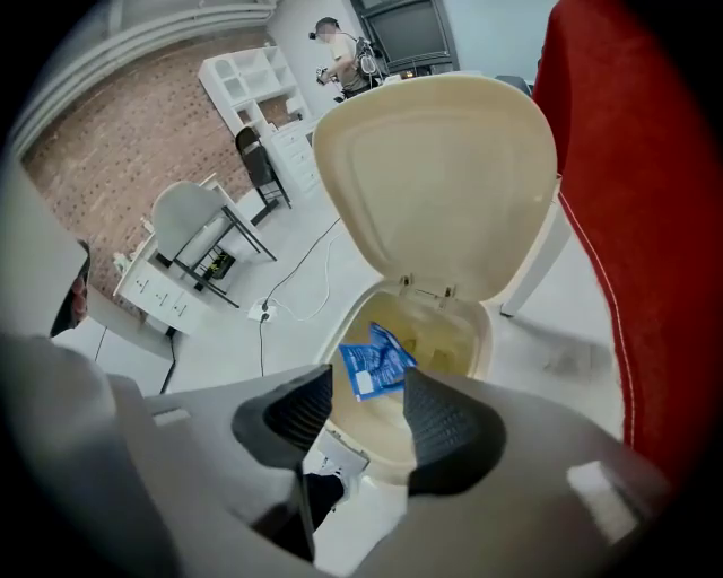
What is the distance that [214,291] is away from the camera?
0.899 metres

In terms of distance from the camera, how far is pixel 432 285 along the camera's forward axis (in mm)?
228

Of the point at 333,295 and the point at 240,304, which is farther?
the point at 240,304

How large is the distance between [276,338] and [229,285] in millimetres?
889

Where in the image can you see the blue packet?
[375,362]

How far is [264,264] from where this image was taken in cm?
119.7

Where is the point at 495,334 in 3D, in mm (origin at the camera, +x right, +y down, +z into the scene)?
(441, 177, 488)

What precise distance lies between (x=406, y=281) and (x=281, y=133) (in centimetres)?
189.2

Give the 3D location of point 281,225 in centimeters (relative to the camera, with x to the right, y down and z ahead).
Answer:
(-82.2, -56.4, 152.0)

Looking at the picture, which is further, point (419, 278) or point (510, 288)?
point (510, 288)

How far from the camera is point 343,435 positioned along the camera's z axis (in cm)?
18.1

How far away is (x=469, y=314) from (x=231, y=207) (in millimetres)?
1711

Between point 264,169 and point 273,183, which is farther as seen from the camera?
point 273,183

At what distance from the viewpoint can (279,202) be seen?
192.2 cm

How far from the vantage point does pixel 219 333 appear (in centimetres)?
93.7

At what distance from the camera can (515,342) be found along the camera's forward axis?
0.448 metres

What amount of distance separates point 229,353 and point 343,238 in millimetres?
992

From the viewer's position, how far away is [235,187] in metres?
1.501
